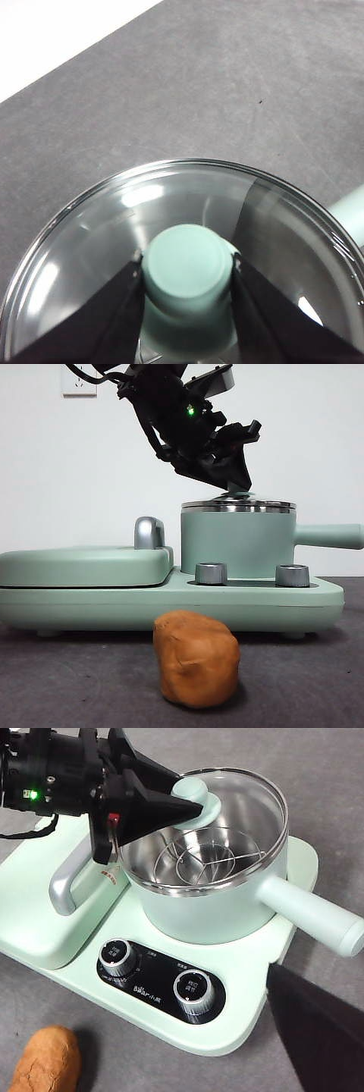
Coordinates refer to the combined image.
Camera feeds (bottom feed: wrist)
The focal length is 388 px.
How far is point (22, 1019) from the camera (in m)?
0.45
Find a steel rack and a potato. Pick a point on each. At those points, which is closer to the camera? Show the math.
Steel rack: at (201, 862), depth ~ 40.0 cm
Potato: at (46, 1061), depth ~ 35.9 cm
Compare the depths: 35.9 < 40.0
Closer to the camera: potato
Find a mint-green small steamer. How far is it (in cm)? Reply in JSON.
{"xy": [210, 912], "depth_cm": 33.8}
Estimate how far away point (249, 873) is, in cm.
31.3
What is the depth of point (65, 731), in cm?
94.9
